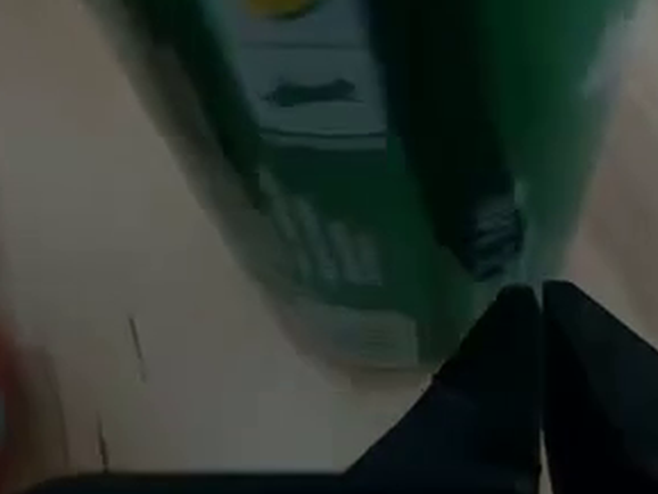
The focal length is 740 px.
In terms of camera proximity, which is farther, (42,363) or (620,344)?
(42,363)

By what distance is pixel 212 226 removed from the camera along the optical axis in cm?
16.4

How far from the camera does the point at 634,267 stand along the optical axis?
0.144 m

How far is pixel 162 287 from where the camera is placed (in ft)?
0.521

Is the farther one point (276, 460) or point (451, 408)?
point (276, 460)

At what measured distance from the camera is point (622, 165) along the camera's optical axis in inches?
6.10

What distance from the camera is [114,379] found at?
5.96 inches

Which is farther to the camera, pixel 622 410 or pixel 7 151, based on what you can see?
pixel 7 151

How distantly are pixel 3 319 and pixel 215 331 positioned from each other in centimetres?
4.3

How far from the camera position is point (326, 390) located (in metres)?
0.144

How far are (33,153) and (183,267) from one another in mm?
49

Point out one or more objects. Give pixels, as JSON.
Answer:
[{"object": "green can", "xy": [395, 44]}]

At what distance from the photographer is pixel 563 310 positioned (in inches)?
3.52

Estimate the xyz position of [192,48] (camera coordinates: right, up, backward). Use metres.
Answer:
(-0.012, 0.019, -0.071)

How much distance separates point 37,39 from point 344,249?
134 millimetres

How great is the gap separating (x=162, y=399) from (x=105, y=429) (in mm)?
11

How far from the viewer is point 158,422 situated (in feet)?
0.479

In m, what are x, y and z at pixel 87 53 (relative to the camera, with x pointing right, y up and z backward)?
(-0.059, 0.048, -0.192)
